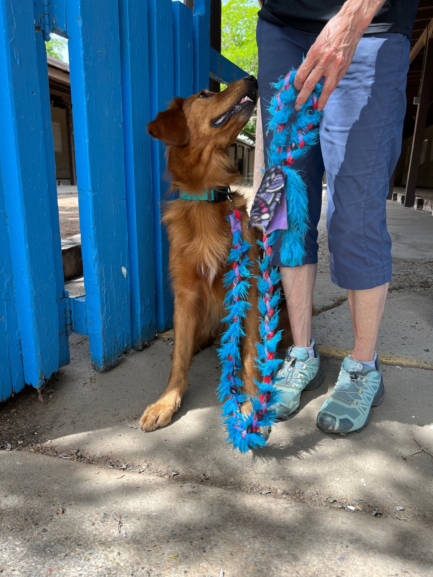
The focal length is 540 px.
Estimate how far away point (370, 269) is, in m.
1.217
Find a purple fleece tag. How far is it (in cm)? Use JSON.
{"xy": [270, 201], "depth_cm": 109.1}
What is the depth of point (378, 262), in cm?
122.0
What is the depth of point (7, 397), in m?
1.312
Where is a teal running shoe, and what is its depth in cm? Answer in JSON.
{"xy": [352, 398], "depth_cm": 126.1}
